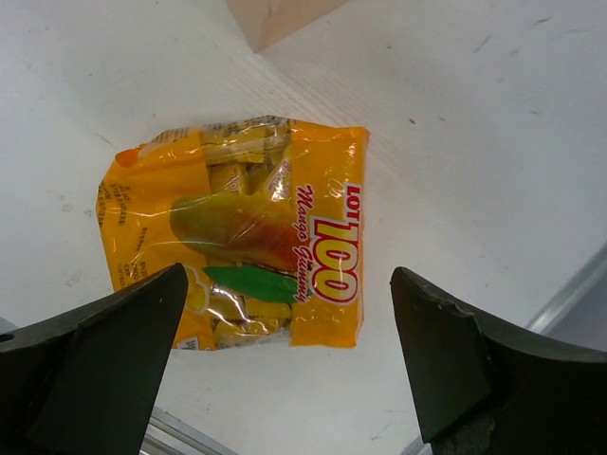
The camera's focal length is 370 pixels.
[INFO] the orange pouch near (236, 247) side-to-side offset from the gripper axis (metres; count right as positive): -0.031
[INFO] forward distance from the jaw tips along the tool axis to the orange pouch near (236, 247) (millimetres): 41
